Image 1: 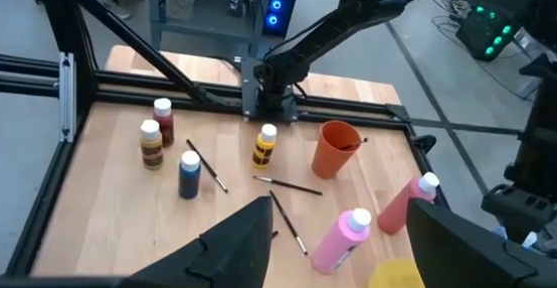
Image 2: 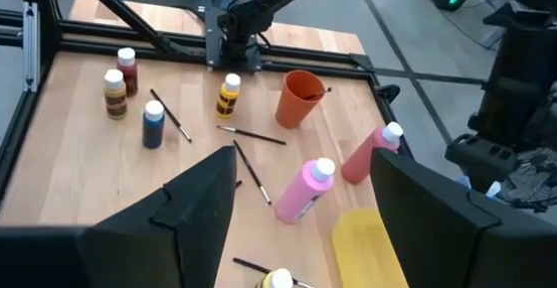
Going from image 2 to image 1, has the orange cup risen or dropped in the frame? dropped
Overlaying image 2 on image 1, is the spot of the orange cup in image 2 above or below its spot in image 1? above
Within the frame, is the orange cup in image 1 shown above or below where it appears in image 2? below
